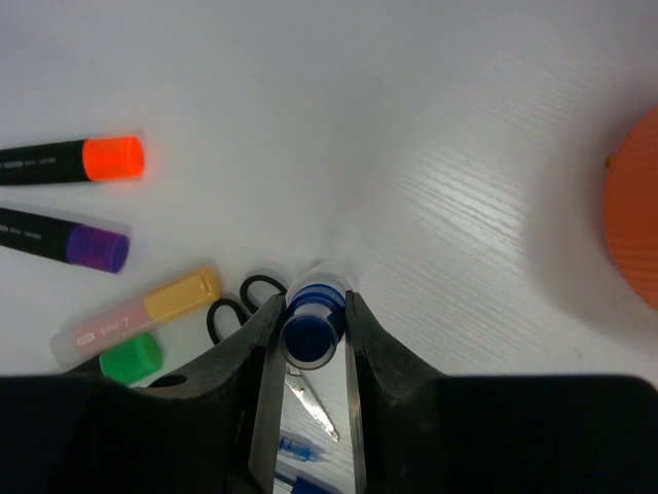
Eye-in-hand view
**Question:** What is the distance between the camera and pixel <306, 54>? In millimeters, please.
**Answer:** 257 millimeters

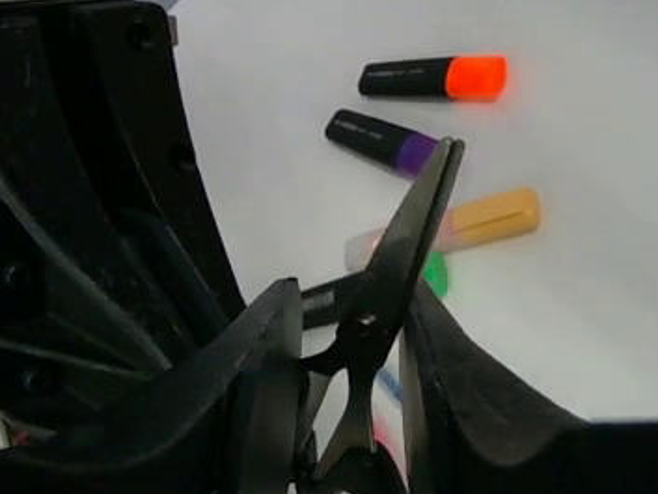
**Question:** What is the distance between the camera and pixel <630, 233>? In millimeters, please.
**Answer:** 348 millimeters

